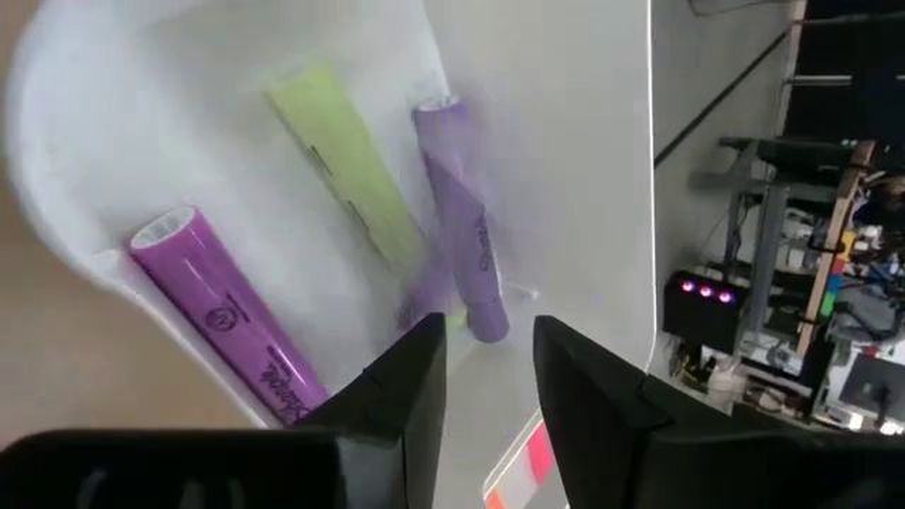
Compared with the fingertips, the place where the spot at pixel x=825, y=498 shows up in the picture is lower.
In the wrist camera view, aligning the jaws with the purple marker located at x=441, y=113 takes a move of 15 mm to the left and 48 mm up.
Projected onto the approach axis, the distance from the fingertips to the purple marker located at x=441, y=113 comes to 72 mm.
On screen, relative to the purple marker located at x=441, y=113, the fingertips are lower.
